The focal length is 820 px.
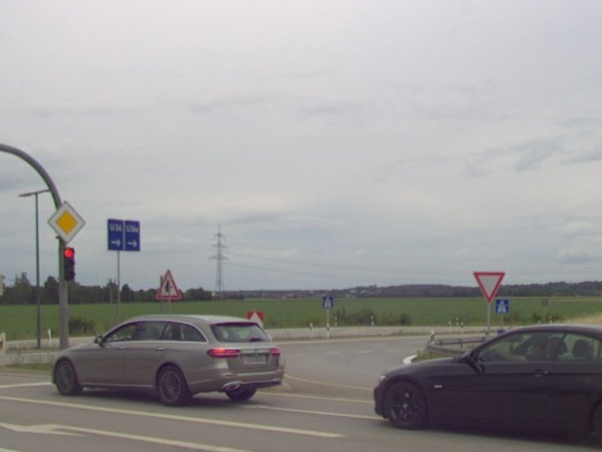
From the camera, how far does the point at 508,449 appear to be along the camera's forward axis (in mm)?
9097

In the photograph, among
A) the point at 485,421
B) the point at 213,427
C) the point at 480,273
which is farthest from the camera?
the point at 480,273

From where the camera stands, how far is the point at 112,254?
77.2 feet

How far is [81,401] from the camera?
1450cm

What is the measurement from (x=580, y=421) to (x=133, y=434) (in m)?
5.34

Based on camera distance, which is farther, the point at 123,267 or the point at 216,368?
the point at 123,267

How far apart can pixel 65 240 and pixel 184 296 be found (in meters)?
6.55

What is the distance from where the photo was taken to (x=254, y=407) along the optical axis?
1338 centimetres

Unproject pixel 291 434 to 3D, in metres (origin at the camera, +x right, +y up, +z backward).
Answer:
(-0.12, -2.56, -10.22)

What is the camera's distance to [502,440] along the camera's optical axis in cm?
975

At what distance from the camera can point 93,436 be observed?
32.6 feet

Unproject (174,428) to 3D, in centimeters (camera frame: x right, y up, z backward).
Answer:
(-167, -259, -1058)

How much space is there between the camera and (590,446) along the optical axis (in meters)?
9.34

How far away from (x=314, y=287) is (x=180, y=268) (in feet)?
101

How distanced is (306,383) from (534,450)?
34.8 ft

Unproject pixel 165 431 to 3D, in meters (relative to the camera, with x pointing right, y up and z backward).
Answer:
(-1.73, -2.54, -10.21)

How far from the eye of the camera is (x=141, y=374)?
13.6 meters

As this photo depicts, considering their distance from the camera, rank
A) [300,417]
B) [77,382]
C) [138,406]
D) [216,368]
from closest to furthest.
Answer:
[300,417], [216,368], [138,406], [77,382]

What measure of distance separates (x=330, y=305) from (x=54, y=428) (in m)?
46.0

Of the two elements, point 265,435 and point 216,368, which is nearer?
point 265,435

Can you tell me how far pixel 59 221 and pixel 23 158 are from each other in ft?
6.14

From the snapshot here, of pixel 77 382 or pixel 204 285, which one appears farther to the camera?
pixel 204 285

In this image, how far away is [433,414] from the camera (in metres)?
10.4
